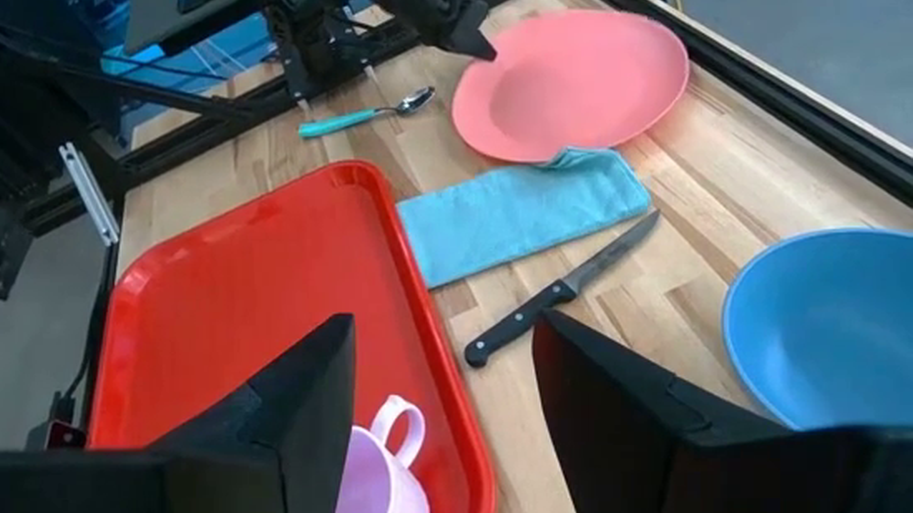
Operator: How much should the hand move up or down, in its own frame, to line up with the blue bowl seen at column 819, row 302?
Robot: down: 10.7 centimetres
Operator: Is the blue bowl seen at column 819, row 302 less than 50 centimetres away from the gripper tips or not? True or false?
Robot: true
